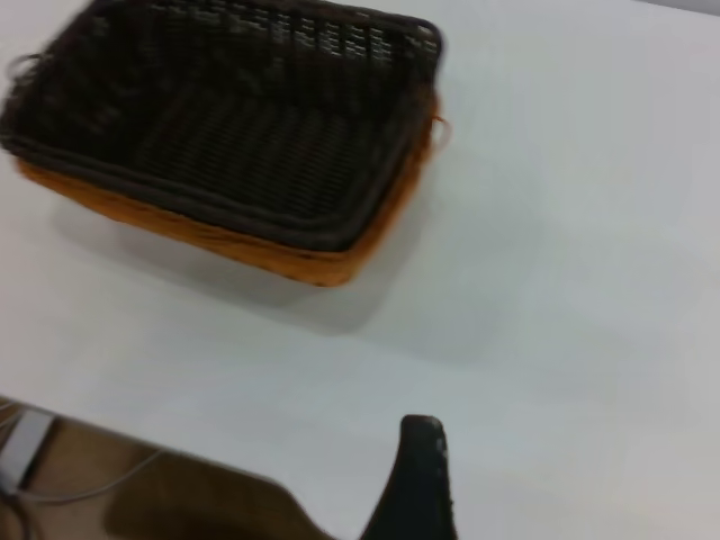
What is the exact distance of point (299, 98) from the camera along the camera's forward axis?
0.632 metres

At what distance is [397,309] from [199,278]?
173mm

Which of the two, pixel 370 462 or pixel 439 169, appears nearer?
pixel 370 462

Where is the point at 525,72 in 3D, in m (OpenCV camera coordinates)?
(0.175, -0.208, 0.703)

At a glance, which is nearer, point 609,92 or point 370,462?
point 370,462

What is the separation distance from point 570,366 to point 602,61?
1.138 feet

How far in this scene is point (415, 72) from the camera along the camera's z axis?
1.649 ft

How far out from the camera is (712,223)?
59.2 centimetres

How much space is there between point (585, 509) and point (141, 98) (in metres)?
0.523

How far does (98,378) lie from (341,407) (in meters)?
0.196

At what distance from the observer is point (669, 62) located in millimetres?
696

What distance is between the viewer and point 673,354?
533mm

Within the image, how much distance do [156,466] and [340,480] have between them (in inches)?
38.18

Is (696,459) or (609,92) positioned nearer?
(696,459)

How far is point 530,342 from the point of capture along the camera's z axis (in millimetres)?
543

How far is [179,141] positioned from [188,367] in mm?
220

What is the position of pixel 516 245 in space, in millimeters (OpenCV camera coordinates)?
(140, -26, 591)

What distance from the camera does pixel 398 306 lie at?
0.567 m

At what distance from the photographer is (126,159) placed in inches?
24.94

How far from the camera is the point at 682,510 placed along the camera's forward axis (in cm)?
47.6

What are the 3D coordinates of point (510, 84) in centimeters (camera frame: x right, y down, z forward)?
(15.7, -19.3, 69.5)
